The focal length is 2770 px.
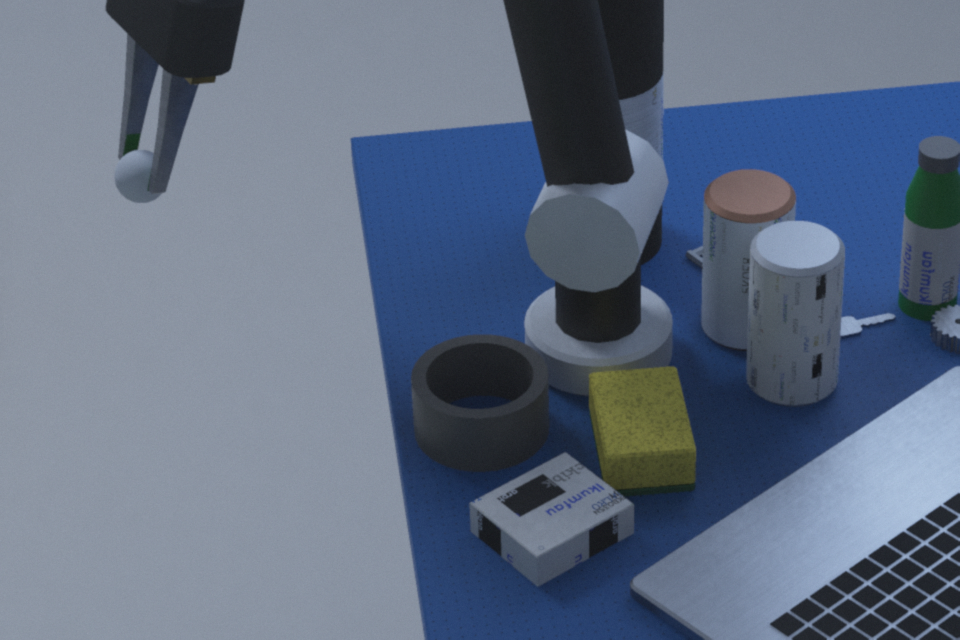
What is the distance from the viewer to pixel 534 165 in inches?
88.43

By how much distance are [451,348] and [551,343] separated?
0.07 m

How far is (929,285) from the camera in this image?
2.04 m

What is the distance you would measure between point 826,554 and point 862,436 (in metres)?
0.13

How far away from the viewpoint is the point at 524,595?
6.013 ft

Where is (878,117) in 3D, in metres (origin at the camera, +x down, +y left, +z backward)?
(-0.167, -0.329, -2.287)

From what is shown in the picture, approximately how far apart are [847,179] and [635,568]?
1.630 feet

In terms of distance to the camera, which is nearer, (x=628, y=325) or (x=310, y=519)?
(x=628, y=325)

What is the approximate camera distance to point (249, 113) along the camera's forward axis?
392.0 centimetres

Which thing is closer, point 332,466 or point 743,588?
point 743,588

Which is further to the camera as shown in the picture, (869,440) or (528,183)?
(528,183)

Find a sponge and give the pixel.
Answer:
[642,431]

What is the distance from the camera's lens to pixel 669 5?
412.4cm

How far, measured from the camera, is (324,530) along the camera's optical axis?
3191mm

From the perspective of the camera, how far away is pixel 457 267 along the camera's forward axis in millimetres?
2135

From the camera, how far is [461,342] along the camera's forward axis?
1.98m

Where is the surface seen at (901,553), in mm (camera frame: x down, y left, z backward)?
(155, -280, -1836)

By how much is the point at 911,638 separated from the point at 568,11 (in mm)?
469
